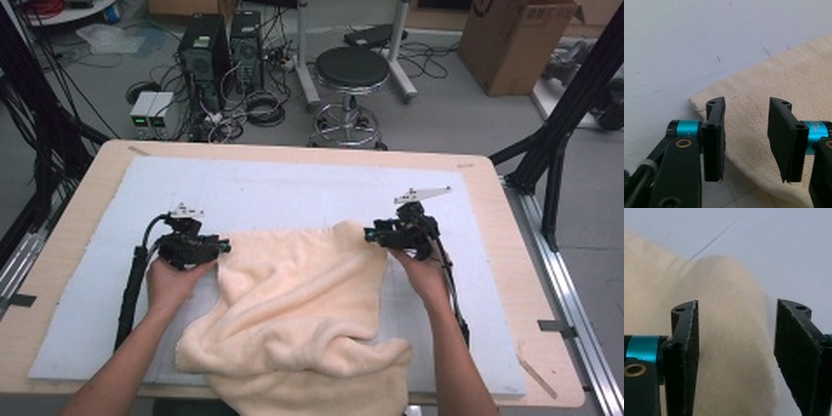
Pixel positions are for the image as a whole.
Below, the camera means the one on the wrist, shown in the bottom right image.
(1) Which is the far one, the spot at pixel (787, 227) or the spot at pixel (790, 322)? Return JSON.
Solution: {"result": "spot at pixel (787, 227)"}
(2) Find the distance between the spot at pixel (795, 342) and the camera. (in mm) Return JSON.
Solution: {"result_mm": 89}
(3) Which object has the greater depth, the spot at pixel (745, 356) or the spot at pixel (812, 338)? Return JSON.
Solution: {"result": "spot at pixel (745, 356)"}
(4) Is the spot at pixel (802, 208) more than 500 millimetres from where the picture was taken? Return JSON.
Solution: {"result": false}
